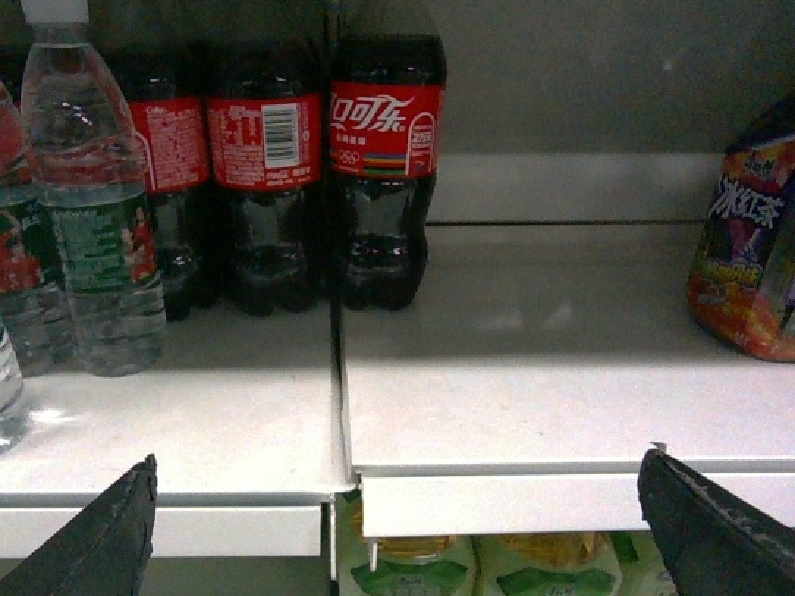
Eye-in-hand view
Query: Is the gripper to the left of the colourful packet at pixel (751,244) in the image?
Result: Yes
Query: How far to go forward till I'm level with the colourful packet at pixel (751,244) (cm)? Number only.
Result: 27.9
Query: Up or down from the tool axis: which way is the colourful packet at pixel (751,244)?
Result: down
